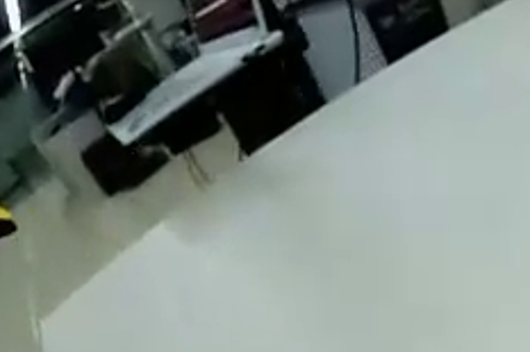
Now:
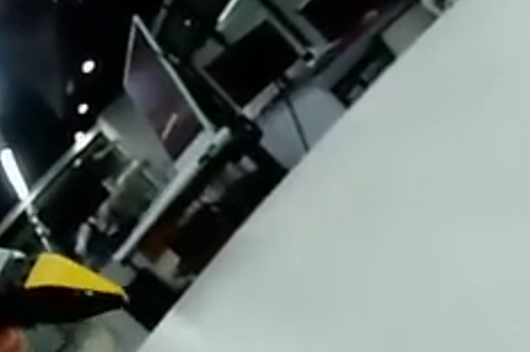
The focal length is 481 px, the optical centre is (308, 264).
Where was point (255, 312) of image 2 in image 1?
[295, 273]
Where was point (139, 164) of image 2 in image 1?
[141, 24]
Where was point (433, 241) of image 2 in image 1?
out of view
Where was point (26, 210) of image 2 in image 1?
[13, 43]
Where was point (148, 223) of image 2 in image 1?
[162, 113]
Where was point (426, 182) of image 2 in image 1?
[525, 202]
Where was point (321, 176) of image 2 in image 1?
[377, 124]
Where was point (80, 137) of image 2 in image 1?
out of view
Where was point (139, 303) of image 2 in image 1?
[103, 162]
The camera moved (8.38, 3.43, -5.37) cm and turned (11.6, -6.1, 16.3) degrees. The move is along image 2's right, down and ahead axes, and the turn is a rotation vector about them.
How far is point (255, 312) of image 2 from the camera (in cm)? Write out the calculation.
Same point in image 1: (295, 273)
Lens distortion: small
Without the rotation = (295, 273) rotated by (-11.6, 6.1, -16.3) degrees = (363, 367)
Parallax in x = 363 - 255 = 108 px
Pixels from centre = 363 - 308 = 55 px
Depth = (focal length * move right - pixels from centre * move ahead) / parallax = (481 * 8.38 - 55 * (-5.37)) / 108 = (4030.78 - (-295.35)) / 108 = 4326.13 / 108 = 40.1 cm
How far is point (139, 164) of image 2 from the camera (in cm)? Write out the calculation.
Same point in image 1: (141, 24)
Lens distortion: too large to triangulate
Estimated depth ≈ 431.6 cm
